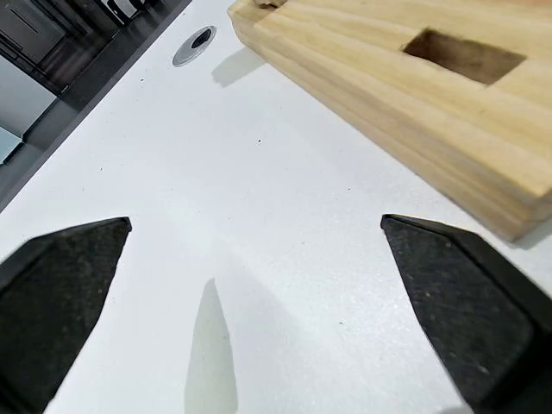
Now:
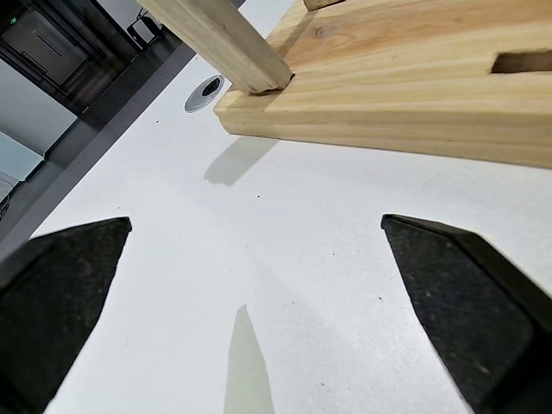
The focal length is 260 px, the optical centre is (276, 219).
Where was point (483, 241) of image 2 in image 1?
on the gripper
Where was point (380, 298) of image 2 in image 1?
hidden
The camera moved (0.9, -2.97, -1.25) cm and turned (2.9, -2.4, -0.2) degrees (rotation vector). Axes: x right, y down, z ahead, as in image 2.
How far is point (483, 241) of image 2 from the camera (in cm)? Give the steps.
In image 1: it moves with the camera, so can't triangulate
Depth by eye ≈ 6.1 cm
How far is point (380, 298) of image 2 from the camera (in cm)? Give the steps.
In image 1: hidden, so can't triangulate
Depth by eye ≈ 10.8 cm
